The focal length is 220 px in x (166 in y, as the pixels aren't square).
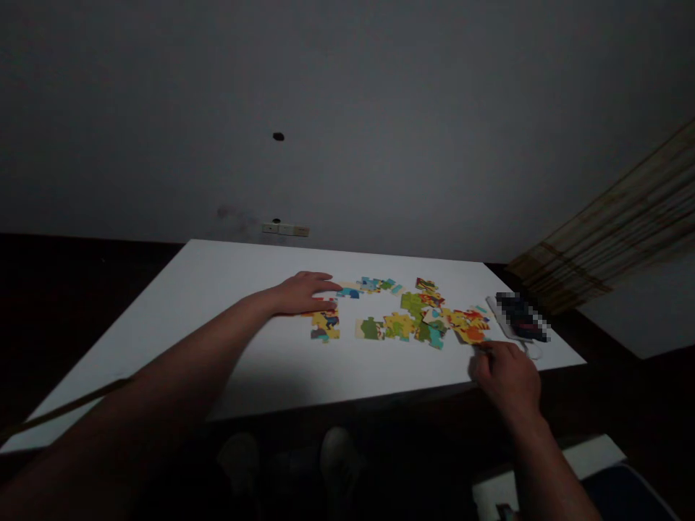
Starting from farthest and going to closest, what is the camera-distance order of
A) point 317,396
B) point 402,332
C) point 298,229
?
point 298,229 → point 402,332 → point 317,396

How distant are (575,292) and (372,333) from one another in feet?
6.491

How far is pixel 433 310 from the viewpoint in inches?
19.84

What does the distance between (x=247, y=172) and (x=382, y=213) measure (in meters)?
0.779

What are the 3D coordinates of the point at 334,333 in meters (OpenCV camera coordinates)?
(-0.022, 0.177, 0.421)

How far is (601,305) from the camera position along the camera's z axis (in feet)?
4.338

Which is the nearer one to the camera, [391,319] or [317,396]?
[317,396]

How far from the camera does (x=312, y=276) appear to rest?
506mm

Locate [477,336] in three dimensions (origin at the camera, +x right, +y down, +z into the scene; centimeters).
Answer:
(28.5, 22.1, 46.2)

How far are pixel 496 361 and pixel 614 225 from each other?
75.05 inches

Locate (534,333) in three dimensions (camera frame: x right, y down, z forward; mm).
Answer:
(426, 221, 460)

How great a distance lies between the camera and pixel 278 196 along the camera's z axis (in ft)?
4.016

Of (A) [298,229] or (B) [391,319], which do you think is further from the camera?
(A) [298,229]

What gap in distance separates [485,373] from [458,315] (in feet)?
0.572

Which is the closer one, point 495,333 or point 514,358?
point 514,358

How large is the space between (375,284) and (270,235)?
3.343 ft

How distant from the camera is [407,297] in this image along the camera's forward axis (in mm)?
532

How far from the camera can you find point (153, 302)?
436mm

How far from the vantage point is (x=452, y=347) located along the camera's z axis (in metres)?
0.430

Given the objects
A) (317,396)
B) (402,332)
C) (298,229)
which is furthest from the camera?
(298,229)

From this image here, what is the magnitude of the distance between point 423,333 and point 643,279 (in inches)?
70.78

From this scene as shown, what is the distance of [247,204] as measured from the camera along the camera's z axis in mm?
1229

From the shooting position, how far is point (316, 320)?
0.438m
